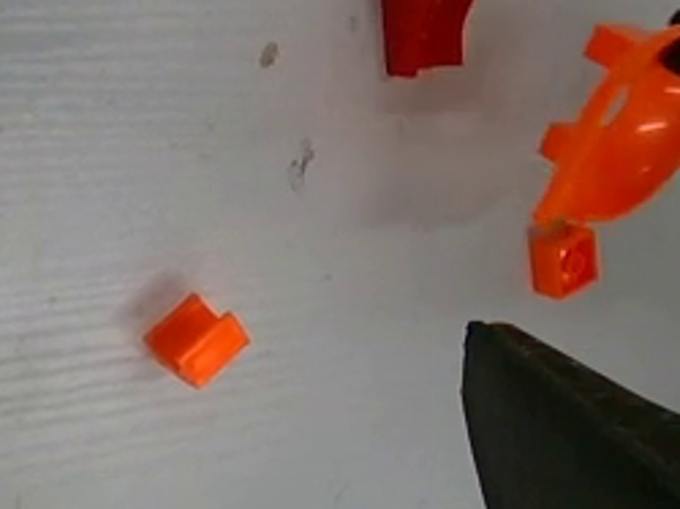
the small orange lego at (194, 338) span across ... 1.6 cm
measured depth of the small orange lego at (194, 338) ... 22.8 cm
